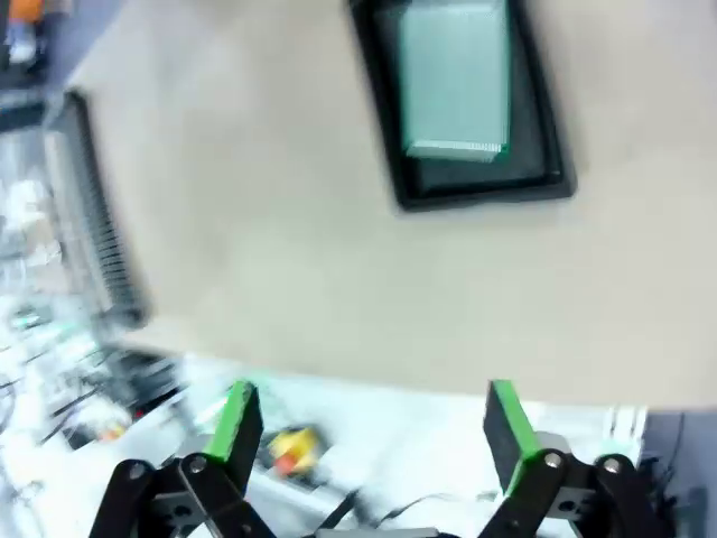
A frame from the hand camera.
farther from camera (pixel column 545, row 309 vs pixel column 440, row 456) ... Pixel column 440, row 456
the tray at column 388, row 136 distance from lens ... 30.0 centimeters
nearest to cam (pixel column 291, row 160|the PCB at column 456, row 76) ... The PCB at column 456, row 76
